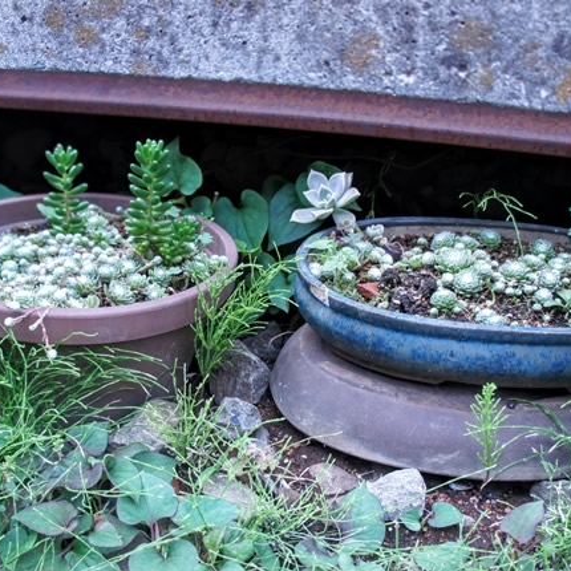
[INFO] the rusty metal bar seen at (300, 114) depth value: 1.32 meters
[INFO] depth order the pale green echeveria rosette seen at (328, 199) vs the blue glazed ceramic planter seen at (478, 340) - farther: the pale green echeveria rosette
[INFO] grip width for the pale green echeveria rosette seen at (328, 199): 0.06 meters
